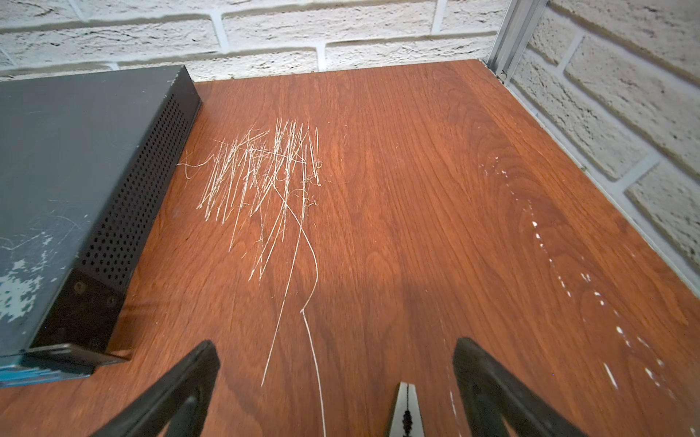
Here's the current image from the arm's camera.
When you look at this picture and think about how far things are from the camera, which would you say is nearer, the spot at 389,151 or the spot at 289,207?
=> The spot at 289,207.
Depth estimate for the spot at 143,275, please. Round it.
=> 7 inches.
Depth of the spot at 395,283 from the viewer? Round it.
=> 7 inches.
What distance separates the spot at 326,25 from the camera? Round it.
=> 14 inches.
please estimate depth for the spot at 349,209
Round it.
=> 9 inches.
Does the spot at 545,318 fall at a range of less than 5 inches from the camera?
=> No.
